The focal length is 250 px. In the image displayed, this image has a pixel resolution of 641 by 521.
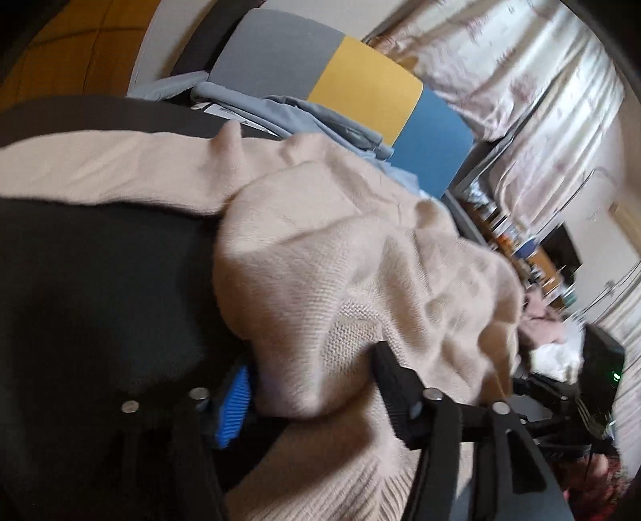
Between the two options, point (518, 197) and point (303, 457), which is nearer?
point (303, 457)

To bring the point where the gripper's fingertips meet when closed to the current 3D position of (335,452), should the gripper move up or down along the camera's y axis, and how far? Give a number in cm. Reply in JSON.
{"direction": "down", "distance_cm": 3.9}

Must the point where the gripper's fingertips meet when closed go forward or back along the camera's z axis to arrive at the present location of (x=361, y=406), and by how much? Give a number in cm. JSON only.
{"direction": "back", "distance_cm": 3.2}

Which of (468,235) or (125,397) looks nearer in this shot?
(125,397)

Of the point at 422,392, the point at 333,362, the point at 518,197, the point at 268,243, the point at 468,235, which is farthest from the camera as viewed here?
the point at 518,197

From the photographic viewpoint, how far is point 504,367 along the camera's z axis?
7.17 inches

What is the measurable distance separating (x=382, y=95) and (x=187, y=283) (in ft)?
3.153

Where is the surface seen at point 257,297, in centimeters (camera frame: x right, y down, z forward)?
(-2.6, 0.8, 10.9)

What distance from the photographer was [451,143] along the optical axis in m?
0.865

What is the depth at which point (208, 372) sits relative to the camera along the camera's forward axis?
4.22 inches

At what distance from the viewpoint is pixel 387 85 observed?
0.690 m

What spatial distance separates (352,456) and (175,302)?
0.116 meters

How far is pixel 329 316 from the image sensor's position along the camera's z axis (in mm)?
106

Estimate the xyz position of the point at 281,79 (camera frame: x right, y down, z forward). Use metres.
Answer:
(-0.116, -0.689, 0.642)

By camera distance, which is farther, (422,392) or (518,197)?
(518,197)

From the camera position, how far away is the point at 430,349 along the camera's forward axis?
0.147 m

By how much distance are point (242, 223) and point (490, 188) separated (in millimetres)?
1590

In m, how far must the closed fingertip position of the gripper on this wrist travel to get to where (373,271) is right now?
0.057

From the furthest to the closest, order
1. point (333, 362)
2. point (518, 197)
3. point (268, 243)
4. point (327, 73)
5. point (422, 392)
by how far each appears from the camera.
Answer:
1. point (518, 197)
2. point (327, 73)
3. point (268, 243)
4. point (333, 362)
5. point (422, 392)

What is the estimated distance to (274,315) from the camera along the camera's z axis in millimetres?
104

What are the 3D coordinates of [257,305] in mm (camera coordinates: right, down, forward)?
(-26, 12, 108)

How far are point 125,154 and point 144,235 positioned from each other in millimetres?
116

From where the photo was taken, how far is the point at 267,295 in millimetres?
108

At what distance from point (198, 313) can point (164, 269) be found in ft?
0.121

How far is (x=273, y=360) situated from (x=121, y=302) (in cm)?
9.0

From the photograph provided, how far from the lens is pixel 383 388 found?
9.0 centimetres

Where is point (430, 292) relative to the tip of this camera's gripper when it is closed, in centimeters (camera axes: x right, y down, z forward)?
(9.0, -2.4, 4.8)
